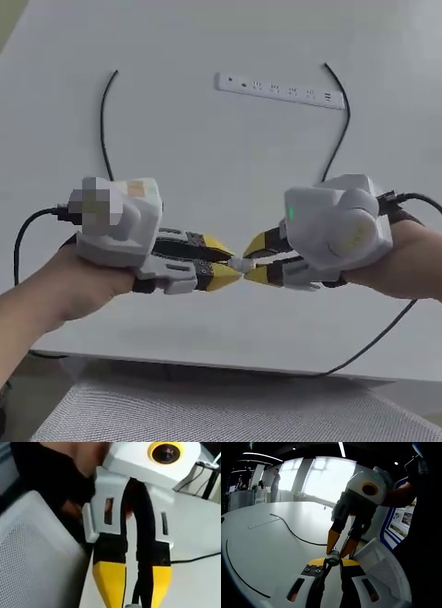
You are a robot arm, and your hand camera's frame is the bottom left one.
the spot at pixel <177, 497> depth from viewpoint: 50.9 cm
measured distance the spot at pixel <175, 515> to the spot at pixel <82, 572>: 30.8 cm
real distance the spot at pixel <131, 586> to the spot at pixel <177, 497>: 37.2 cm
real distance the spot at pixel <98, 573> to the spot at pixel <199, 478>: 200.4 cm
